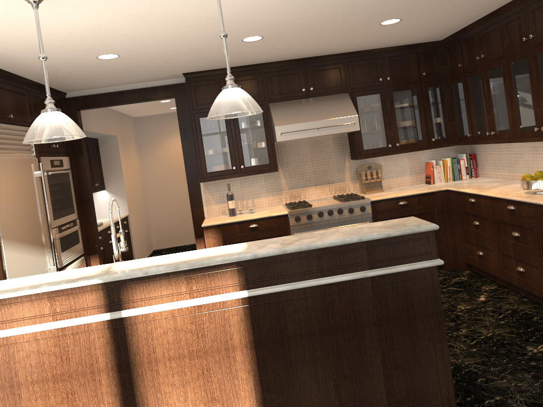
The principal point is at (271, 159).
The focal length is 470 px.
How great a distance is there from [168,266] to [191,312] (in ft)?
0.85

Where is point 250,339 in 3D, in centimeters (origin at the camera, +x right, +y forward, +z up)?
(-11, 236, -91)

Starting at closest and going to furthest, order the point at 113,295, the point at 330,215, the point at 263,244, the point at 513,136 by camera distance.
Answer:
1. the point at 113,295
2. the point at 263,244
3. the point at 513,136
4. the point at 330,215

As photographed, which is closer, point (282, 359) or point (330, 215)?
point (282, 359)

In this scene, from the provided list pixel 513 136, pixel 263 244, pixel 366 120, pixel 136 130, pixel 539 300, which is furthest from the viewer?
pixel 136 130

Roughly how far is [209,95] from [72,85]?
1.48 m

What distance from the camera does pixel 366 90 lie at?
215 inches

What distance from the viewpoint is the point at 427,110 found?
5.51 meters

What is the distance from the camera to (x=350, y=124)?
514cm

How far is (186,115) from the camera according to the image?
5589mm

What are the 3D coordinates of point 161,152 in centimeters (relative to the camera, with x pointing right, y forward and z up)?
(-213, 906, 13)

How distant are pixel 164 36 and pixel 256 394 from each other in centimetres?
264

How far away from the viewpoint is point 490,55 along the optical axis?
4569 mm

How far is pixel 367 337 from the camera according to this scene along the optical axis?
7.91 feet

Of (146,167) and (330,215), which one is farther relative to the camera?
(146,167)

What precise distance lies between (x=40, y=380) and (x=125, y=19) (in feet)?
7.18

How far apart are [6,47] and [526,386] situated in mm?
4074

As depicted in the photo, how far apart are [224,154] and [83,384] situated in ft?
10.7

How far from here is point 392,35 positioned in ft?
15.8

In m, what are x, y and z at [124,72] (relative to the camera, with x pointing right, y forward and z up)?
(-1.50, 4.79, 0.89)

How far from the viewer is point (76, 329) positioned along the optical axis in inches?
90.1

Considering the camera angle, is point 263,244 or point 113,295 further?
point 263,244

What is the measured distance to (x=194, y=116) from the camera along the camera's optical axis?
5306 mm
